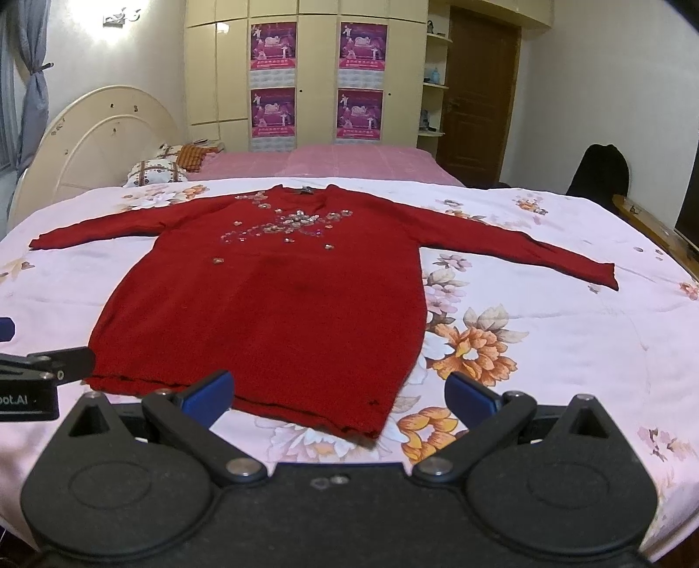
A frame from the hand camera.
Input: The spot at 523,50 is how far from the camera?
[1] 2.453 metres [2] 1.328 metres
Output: [1]
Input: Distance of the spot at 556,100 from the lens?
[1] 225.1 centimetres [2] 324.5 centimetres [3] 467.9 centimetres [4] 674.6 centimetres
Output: [1]
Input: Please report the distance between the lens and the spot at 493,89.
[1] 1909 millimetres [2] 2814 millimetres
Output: [2]
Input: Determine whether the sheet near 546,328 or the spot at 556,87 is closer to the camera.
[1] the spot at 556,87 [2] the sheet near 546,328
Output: [2]
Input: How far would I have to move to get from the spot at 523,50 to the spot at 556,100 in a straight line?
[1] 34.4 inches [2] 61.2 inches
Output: [1]
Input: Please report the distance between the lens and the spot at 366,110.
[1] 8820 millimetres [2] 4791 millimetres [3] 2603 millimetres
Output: [3]
